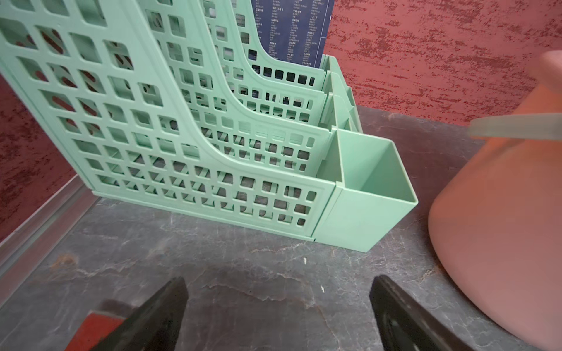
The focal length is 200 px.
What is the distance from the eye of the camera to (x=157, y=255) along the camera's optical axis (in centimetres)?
19.2

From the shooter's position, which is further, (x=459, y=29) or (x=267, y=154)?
(x=459, y=29)

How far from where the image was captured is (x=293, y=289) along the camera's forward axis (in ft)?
0.619

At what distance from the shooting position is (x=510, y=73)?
40.9cm

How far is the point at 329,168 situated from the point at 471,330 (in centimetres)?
19.4

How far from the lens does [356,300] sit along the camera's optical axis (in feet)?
0.624

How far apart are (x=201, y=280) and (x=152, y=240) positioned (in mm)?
67

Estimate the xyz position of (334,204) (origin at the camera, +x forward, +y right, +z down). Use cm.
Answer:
(17.6, 4.9, 2.6)

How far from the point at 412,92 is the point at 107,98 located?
550 mm

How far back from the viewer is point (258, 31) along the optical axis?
0.321 metres

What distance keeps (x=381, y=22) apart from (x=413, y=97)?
0.590 ft

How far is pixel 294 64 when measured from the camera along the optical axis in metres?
0.328

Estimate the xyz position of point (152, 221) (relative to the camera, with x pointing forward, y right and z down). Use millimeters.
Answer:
(213, -136, 48)

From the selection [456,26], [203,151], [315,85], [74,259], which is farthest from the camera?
[456,26]

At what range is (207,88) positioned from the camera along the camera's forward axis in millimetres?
206

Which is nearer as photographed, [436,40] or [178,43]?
[178,43]

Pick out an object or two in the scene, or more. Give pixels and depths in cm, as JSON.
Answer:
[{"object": "flat red strip", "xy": [94, 329], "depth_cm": 14.0}]

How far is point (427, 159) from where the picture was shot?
359 mm
